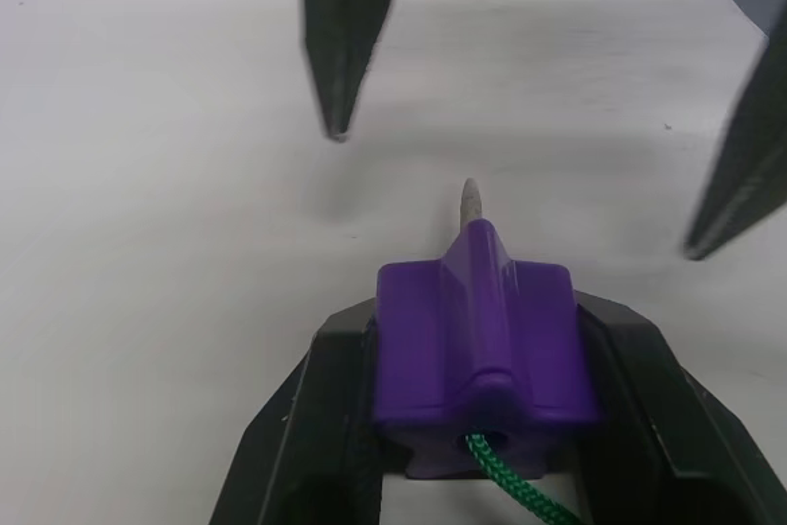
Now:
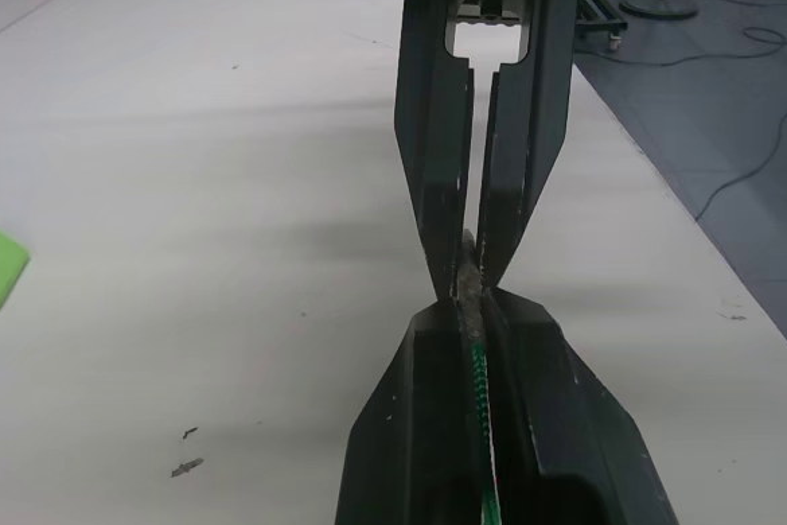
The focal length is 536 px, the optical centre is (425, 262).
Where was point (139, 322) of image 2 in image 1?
[50, 370]
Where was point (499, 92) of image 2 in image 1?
moved
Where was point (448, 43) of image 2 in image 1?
moved
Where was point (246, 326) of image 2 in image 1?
[224, 391]
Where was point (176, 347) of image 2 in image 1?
[106, 427]
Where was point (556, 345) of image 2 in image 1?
on the gripper
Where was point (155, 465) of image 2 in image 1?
out of view
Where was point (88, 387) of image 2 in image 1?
out of view
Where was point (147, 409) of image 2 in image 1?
out of view
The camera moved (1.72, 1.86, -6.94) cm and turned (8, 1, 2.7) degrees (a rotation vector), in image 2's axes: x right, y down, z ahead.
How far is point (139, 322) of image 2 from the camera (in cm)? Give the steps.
Match in image 1: (50, 370)
Lens distortion: small
Without the rotation = (50, 370) rotated by (-8, -1, -2.7) degrees = (27, 472)
Parallax in y = 472 - 322 = 150 px
Pixels from centre = 472 - 262 = 210 px
Depth = (focal length * move down - pixels from centre * move ahead) / parallax = (536 * 1.86 - 210 * (-6.94)) / 150 = (996.96 - (-1457.4)) / 150 = 2454.36 / 150 = 16.4 cm
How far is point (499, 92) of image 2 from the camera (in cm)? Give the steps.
Match in image 1: it moved, so can't triangulate
Depth by eye ~ 10.5 cm
